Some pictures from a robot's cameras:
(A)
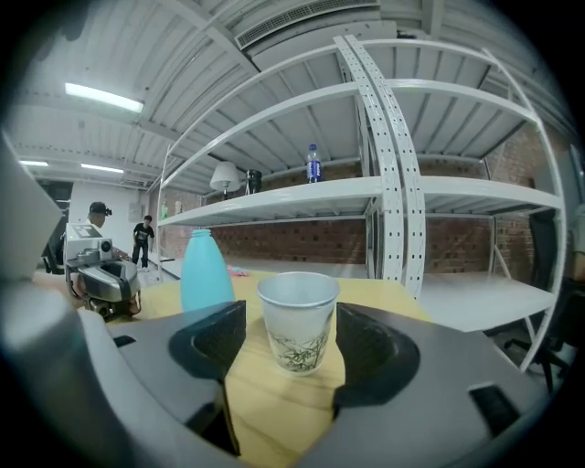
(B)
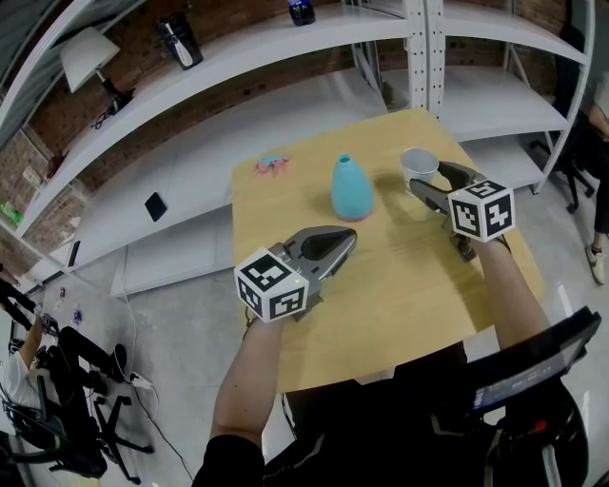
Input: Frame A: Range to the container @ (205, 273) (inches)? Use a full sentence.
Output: The z-distance from the camera to the container @ (205, 273) is 6 in.
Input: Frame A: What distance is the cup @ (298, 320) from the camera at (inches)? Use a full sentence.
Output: The picture puts the cup @ (298, 320) at a depth of 4 in.
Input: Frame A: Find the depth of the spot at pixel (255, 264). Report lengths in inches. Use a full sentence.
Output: The camera is separated from the spot at pixel (255, 264) by 42 in.
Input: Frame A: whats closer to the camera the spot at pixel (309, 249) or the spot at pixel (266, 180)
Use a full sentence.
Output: Of the spot at pixel (266, 180) and the spot at pixel (309, 249), the one nearer the lens is the spot at pixel (309, 249).
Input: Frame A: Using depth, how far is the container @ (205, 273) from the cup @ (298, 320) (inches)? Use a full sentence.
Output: Taking depth into account, the container @ (205, 273) and the cup @ (298, 320) are 5 in apart.
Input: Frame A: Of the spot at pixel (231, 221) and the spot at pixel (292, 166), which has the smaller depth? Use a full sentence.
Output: Looking at the spot at pixel (231, 221) and the spot at pixel (292, 166), what sits nearer the lens is the spot at pixel (292, 166).
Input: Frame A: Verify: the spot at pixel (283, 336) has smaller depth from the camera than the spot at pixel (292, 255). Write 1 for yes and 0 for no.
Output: 1
